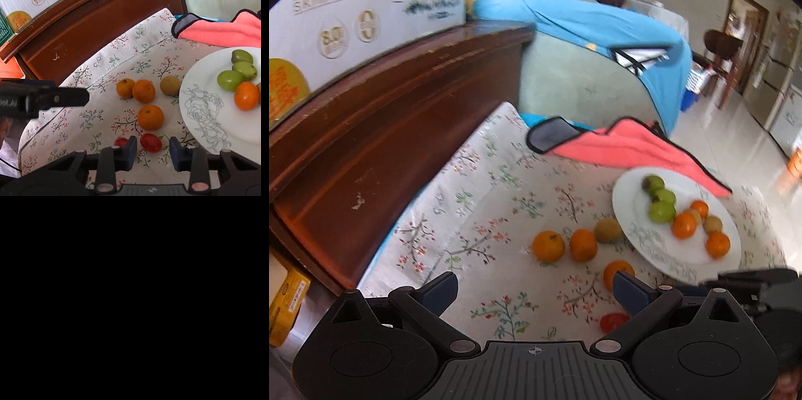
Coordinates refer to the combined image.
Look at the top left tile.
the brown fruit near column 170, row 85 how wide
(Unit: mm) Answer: 29 millimetres
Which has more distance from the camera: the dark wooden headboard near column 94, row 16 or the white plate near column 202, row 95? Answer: The dark wooden headboard
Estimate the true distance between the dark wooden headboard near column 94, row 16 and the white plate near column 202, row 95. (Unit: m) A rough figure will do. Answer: 0.27 metres
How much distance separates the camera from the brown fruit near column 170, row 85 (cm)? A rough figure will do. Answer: 22 centimetres
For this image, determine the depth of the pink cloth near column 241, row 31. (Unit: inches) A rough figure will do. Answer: 9 inches
